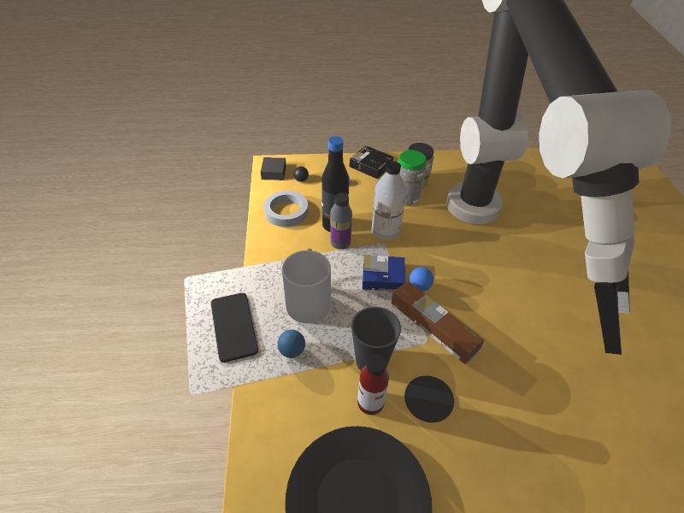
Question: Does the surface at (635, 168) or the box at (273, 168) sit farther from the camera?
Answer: the box at (273, 168)

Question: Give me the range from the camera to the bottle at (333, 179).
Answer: 99.8 centimetres

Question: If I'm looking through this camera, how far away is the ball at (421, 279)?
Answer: 95.3 centimetres

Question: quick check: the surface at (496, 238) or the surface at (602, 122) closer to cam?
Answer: the surface at (602, 122)

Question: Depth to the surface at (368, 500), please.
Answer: 70.5 centimetres

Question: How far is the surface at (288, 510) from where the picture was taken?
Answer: 67.8 centimetres

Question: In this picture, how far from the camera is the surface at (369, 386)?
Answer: 73.4 centimetres

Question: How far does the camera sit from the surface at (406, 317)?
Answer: 94.1 centimetres

